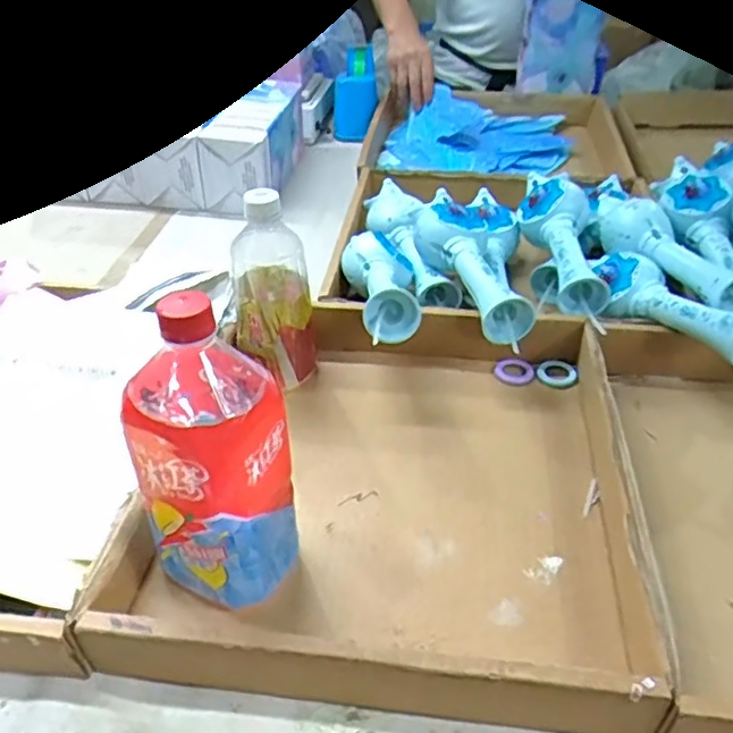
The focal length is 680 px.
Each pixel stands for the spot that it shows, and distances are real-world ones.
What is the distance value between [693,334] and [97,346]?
0.528 m

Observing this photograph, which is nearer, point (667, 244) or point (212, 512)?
point (212, 512)

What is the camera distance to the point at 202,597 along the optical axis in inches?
18.55

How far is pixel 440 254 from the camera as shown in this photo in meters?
0.711

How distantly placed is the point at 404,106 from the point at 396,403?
2.340ft

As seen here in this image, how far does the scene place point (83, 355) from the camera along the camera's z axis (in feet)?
1.997

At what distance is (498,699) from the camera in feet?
1.281

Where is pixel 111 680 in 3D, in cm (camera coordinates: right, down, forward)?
(-16.1, 19.8, 43.3)

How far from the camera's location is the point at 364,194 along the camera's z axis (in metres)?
0.914

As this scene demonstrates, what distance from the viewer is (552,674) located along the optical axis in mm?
376

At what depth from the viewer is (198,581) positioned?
18.14 inches

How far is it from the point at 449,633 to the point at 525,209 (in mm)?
499

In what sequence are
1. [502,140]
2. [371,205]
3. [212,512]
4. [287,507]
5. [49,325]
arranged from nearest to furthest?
[212,512]
[287,507]
[49,325]
[371,205]
[502,140]

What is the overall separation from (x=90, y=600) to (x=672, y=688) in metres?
0.339

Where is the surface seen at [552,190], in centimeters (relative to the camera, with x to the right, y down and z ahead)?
(20.5, -19.5, 75.6)

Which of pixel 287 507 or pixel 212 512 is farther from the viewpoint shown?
pixel 287 507

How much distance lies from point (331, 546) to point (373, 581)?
0.141 feet

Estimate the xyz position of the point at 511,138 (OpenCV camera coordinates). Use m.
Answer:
(0.225, -0.354, 1.064)

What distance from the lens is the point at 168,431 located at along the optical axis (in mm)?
380

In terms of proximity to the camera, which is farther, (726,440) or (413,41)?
(413,41)

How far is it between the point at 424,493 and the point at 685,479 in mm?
214

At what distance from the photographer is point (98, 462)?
525mm

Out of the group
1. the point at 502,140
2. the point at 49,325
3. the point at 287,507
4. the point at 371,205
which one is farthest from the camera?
the point at 502,140
